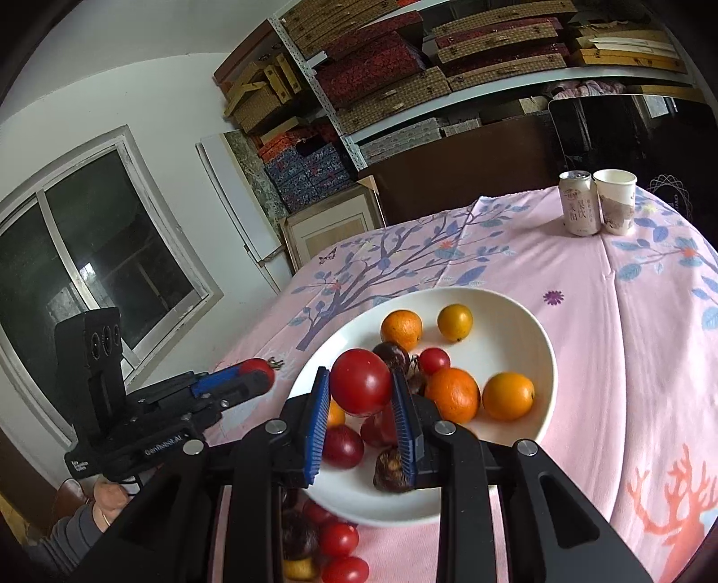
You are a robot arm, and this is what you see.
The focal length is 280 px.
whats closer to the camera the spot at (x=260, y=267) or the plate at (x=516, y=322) The closer one is the plate at (x=516, y=322).
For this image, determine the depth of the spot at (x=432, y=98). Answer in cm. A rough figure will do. The camera is 88 cm from the spot at (x=432, y=98).
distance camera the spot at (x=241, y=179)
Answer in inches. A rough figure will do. 55 in, roughly.
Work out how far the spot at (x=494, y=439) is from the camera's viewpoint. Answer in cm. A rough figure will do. About 17 cm.
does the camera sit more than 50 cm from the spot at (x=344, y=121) yes
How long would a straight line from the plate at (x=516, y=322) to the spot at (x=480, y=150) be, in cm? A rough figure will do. Estimated: 102 cm.
